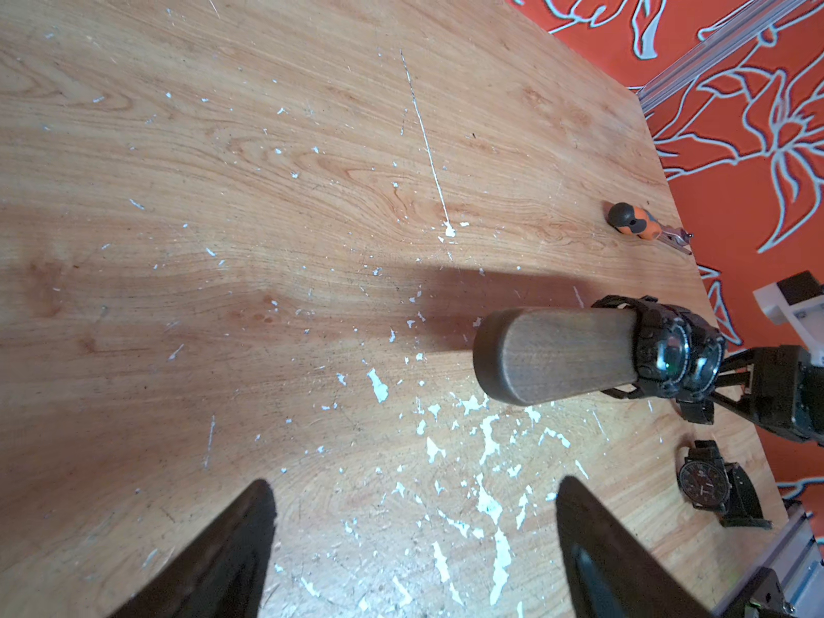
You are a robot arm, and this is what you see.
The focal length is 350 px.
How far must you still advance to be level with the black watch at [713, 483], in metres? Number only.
0.170
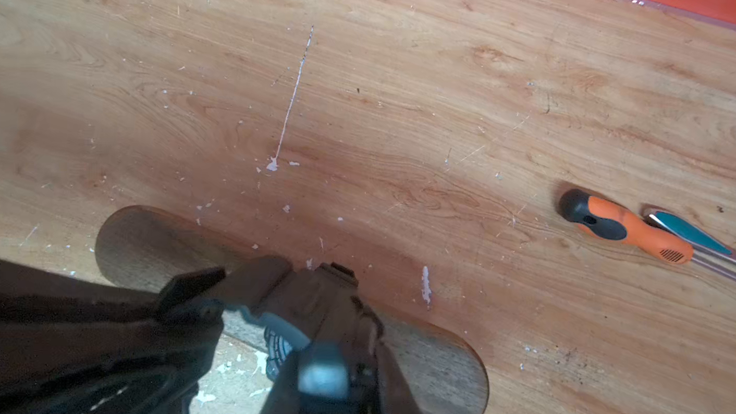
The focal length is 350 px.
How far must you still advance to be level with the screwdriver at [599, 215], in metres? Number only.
0.193
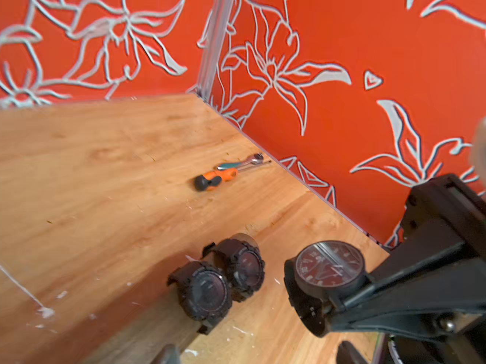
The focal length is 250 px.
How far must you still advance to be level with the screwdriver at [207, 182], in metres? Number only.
0.383
